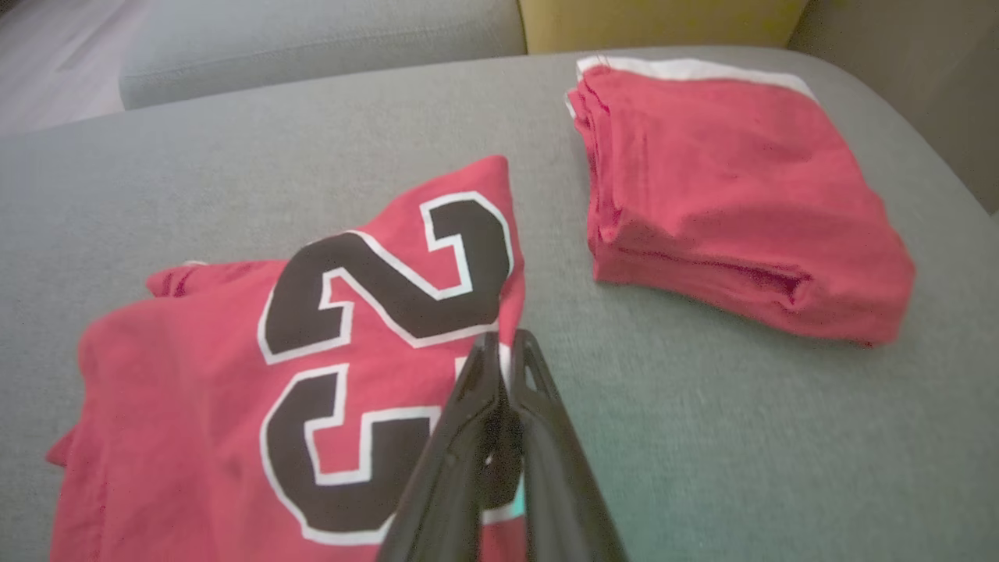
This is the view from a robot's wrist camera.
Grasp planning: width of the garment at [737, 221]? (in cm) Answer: Probably around 14.3 cm.
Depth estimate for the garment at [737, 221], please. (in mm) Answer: It's about 166 mm away.
